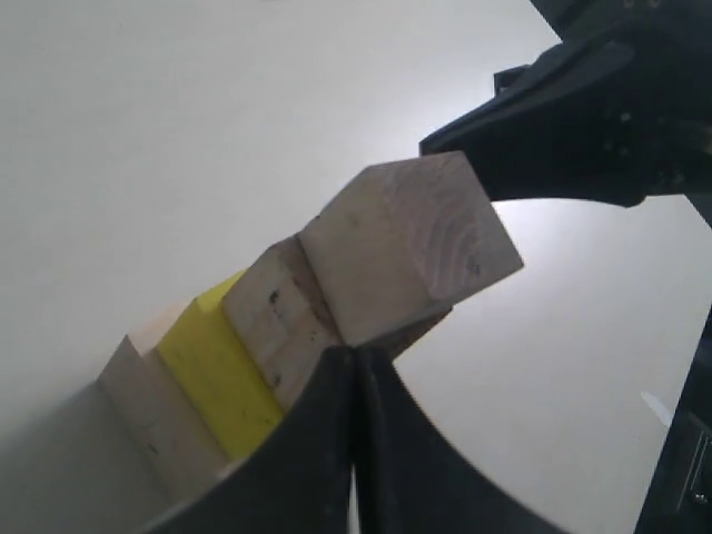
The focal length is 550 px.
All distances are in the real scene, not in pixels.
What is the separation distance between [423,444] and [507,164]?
122 mm

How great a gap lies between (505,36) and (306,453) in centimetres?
73.7

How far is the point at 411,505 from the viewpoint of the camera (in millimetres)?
63

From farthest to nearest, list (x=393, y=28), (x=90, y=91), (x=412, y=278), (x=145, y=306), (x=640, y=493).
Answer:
(x=393, y=28) > (x=640, y=493) > (x=90, y=91) > (x=145, y=306) > (x=412, y=278)

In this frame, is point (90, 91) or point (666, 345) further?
point (666, 345)

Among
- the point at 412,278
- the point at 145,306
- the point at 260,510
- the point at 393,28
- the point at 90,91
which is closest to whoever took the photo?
the point at 260,510

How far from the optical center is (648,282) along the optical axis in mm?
637

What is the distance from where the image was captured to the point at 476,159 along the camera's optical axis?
18.0 centimetres

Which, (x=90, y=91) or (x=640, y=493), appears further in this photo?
(x=640, y=493)

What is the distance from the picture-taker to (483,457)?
405 millimetres

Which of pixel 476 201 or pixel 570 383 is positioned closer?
pixel 476 201

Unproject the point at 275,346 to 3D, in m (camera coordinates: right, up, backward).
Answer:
(-0.026, -0.034, -0.180)

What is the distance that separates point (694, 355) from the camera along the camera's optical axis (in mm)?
621

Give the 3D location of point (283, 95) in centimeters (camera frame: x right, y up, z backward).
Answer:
(-5.9, 12.3, -45.9)

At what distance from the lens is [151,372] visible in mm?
236

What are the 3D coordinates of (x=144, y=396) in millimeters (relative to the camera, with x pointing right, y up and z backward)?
(-96, -71, -253)

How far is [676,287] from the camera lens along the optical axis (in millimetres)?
667

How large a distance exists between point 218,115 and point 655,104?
0.318m

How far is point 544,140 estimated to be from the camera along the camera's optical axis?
177mm

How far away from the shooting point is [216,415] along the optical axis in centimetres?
22.3

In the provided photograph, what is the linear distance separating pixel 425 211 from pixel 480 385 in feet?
1.078

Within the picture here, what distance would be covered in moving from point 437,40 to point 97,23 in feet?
1.212
